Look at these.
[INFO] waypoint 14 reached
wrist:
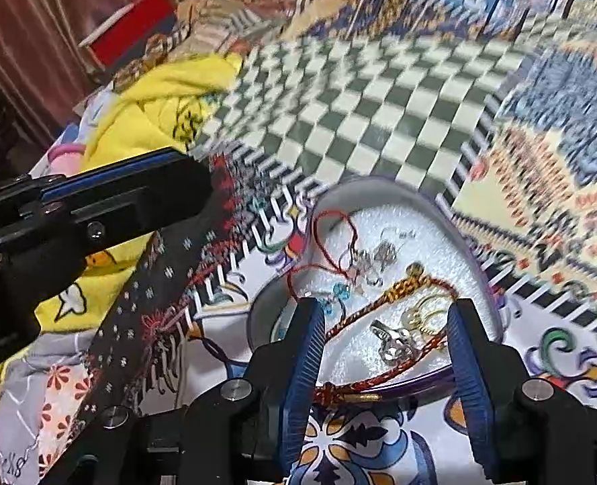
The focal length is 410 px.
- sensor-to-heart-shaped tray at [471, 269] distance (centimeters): 15.2
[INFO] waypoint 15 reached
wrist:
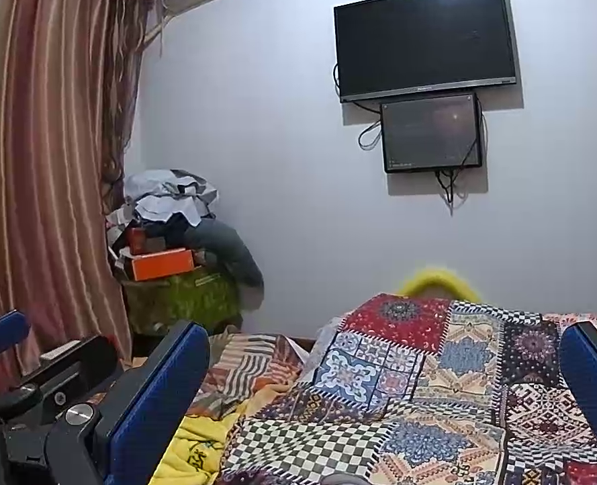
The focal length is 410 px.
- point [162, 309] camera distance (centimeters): 183.9
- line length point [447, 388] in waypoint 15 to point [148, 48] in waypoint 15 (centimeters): 247.1
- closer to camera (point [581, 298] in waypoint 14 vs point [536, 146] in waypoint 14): point [581, 298] in waypoint 14
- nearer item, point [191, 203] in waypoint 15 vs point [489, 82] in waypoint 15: point [489, 82] in waypoint 15
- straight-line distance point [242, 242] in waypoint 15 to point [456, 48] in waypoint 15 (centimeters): 129.4
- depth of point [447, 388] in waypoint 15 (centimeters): 78.5
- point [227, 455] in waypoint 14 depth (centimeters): 6.8
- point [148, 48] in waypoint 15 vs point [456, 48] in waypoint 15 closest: point [456, 48] in waypoint 15
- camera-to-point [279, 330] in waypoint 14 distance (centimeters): 17.5
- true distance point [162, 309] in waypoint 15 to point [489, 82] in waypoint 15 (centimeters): 169.8
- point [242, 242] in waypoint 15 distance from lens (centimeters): 199.2
